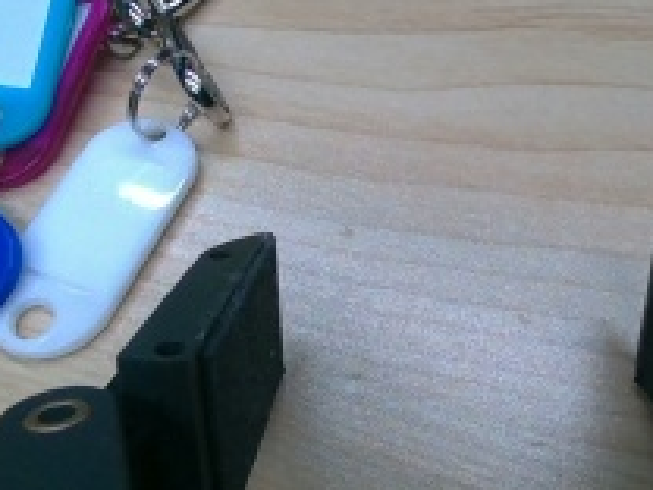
| the spot at pixel [36, 249] depth | 12.1 centimeters |
| the spot at pixel [227, 212] depth | 12.5 centimeters |
| the spot at pixel [478, 340] depth | 10.9 centimeters |
| the spot at pixel [45, 61] depth | 13.2 centimeters |
| the spot at pixel [497, 387] depth | 10.5 centimeters |
| the spot at pixel [312, 284] depth | 11.7 centimeters |
